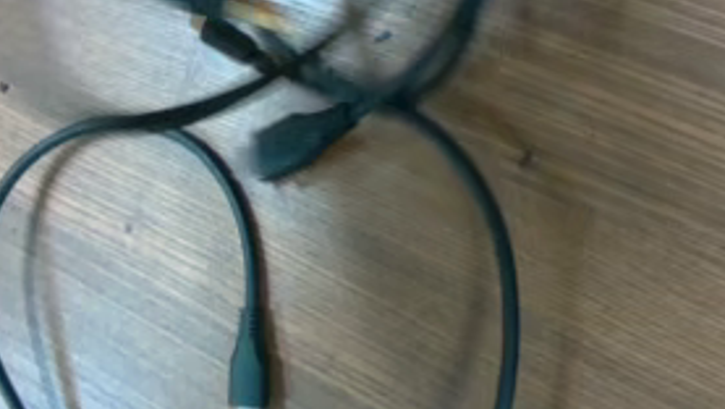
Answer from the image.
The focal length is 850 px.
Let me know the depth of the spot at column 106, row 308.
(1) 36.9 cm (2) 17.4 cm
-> (1)
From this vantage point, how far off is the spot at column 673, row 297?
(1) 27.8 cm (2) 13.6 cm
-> (1)
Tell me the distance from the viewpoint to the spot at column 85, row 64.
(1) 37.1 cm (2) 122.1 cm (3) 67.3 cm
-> (1)
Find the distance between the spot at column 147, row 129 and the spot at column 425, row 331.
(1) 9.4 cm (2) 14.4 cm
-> (2)
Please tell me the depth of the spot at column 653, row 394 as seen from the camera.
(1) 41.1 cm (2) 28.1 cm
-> (2)
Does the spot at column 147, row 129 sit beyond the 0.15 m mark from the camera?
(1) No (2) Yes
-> (2)
